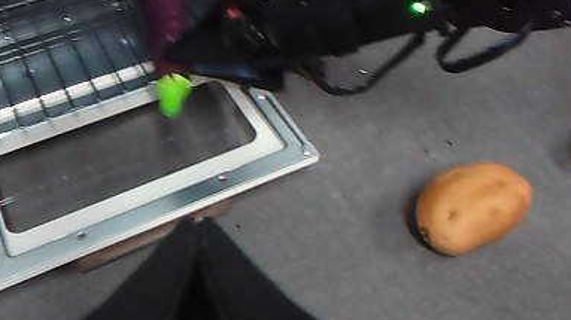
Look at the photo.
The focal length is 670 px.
The separation between the fingertips and the green cap measures 44.0 cm.
From the fingertips, the distance to the potato comes to 44.6 cm.
